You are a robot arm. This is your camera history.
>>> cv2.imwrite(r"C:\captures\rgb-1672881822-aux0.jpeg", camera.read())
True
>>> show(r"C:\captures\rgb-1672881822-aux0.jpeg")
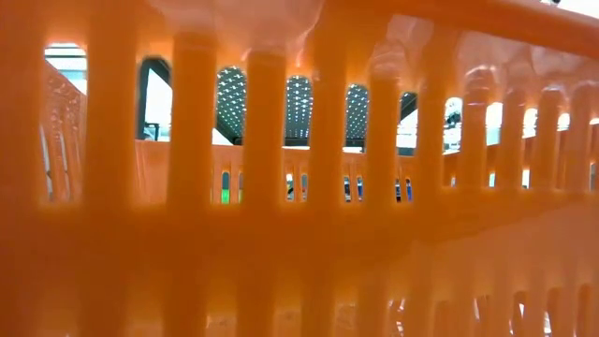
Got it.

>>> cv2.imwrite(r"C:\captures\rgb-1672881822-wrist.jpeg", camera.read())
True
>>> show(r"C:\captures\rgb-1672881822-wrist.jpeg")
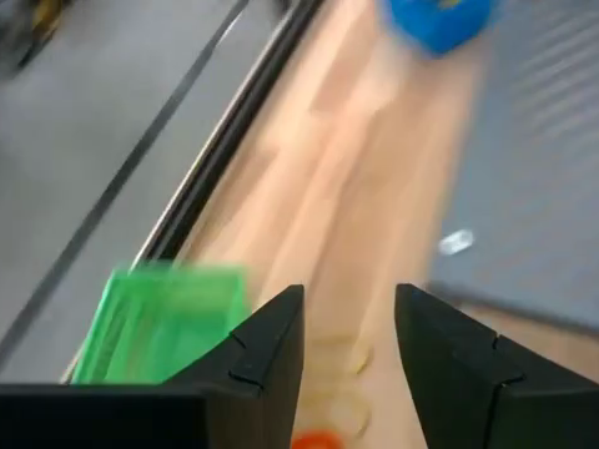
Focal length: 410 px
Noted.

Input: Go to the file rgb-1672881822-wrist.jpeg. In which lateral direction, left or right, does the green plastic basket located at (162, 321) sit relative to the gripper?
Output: left
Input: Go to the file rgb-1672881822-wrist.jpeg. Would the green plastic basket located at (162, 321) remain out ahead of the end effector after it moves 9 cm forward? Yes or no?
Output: Yes.
